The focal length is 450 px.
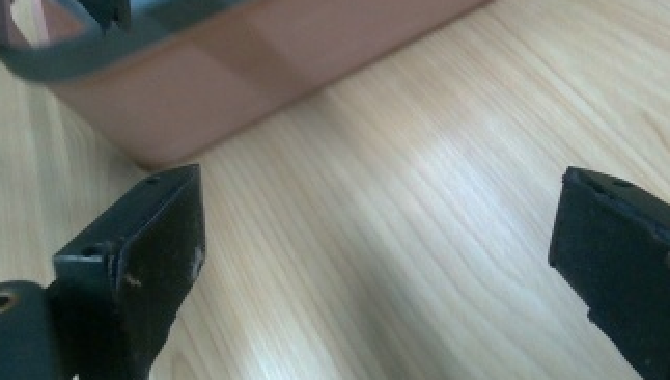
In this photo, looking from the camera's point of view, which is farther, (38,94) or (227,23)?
(38,94)

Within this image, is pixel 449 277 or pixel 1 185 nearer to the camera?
pixel 449 277

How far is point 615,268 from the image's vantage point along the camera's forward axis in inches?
3.06

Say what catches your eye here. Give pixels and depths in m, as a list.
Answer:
- bin (310, 25): 0.199 m

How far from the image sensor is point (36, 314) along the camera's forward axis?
5.8 cm

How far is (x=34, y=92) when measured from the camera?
280mm

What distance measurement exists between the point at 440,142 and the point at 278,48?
8.6 centimetres

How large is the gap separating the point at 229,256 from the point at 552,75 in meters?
0.175

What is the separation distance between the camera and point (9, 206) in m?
0.235

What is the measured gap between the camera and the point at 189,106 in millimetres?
201

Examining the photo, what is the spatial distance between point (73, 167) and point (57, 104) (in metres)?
0.056

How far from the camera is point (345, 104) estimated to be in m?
0.231

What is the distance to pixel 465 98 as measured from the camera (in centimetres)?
21.9

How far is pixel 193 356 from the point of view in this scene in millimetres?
179

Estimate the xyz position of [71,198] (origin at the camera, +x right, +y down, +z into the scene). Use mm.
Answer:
(-136, 4, 231)

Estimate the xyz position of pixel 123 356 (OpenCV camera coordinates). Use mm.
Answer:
(-31, 24, 67)

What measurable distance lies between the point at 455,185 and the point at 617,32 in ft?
0.399

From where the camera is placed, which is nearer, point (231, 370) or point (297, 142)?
point (231, 370)
